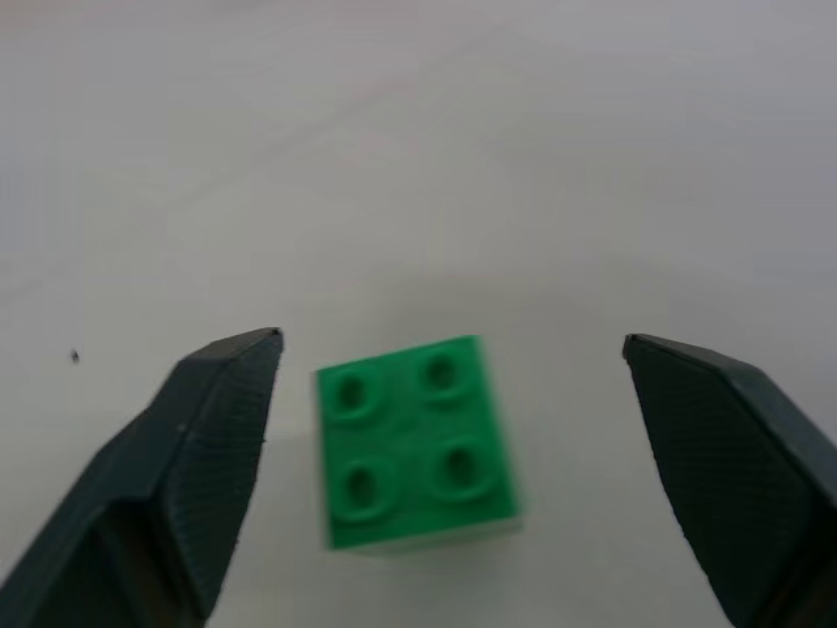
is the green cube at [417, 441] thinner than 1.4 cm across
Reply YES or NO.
NO.
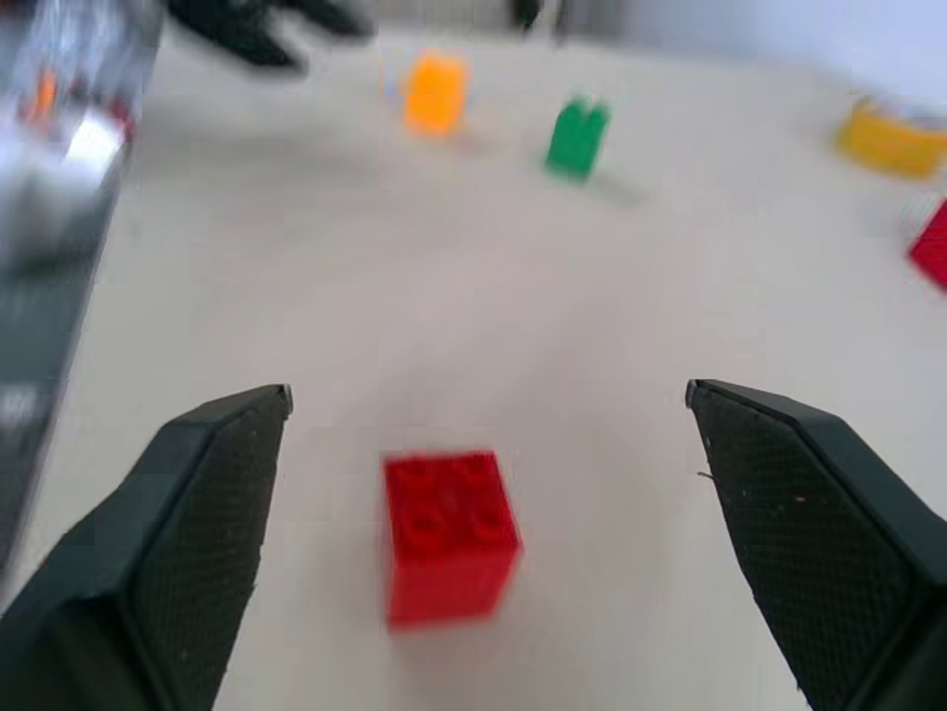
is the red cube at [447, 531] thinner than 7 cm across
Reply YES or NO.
YES.
